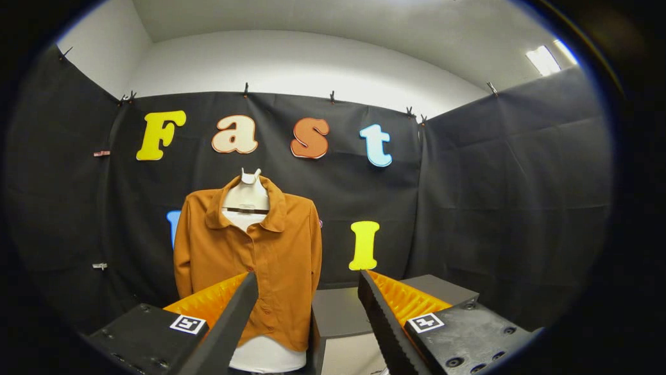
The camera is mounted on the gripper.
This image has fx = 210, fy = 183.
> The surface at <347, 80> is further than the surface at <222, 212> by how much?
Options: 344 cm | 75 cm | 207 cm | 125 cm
75 cm
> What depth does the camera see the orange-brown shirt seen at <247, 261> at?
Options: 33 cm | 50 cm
50 cm
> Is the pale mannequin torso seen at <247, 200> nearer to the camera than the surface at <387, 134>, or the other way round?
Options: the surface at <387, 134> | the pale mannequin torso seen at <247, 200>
the pale mannequin torso seen at <247, 200>
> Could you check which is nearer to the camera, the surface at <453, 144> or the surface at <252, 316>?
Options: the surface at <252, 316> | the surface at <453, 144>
the surface at <252, 316>
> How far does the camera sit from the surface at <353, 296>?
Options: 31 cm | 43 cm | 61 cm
61 cm
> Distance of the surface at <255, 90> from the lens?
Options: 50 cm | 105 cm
105 cm
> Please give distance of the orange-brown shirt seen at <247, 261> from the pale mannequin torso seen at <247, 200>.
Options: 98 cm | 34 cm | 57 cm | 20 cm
20 cm
